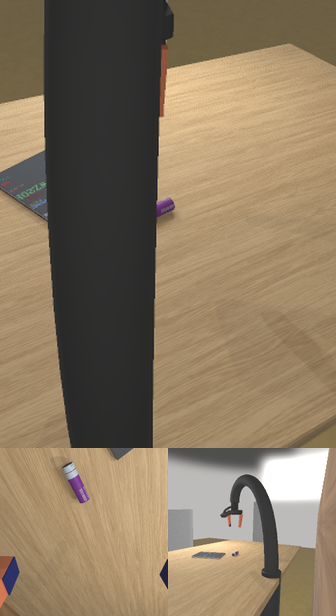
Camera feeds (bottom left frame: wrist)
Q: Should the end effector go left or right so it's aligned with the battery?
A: left
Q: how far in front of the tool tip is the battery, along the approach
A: 17.7 cm
